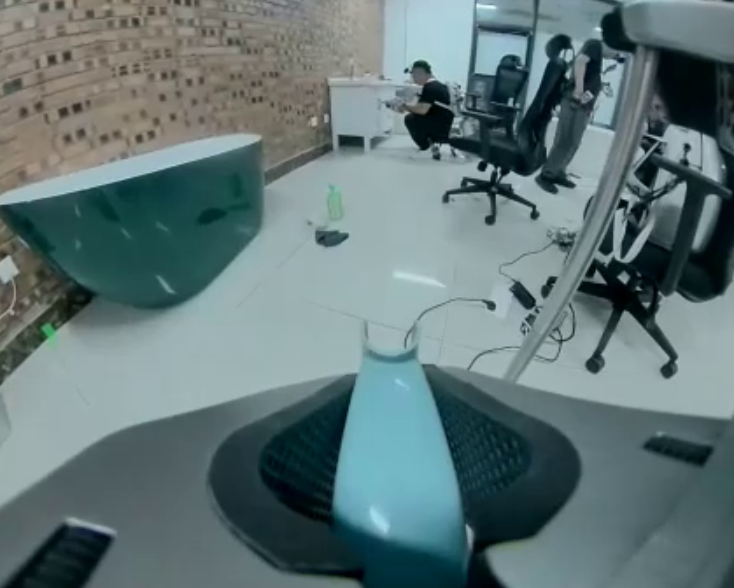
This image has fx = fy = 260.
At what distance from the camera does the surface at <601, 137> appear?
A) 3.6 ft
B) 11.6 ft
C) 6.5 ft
C
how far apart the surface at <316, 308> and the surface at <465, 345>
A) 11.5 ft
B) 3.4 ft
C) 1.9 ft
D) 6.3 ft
C
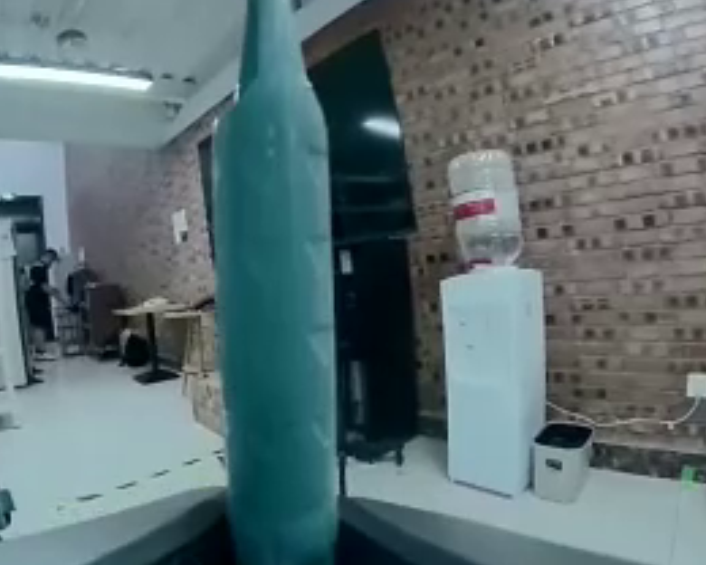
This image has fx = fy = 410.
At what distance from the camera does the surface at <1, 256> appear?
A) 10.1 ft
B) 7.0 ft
A
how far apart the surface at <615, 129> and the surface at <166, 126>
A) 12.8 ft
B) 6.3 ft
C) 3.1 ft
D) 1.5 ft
A
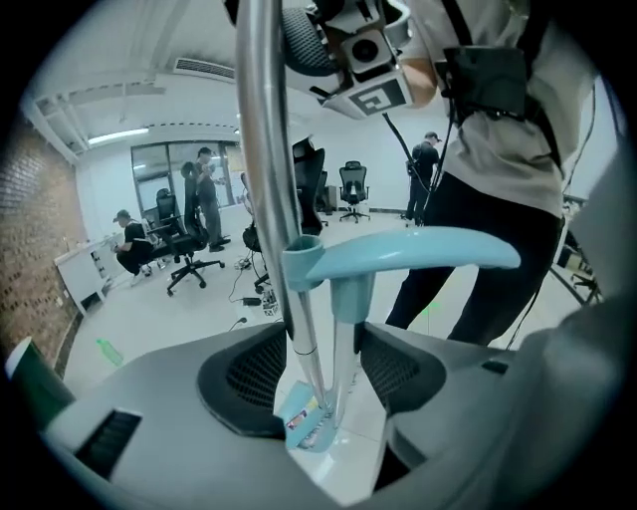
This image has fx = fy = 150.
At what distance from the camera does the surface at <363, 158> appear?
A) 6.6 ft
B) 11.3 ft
B
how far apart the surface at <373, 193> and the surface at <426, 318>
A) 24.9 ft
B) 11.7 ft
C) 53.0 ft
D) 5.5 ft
B
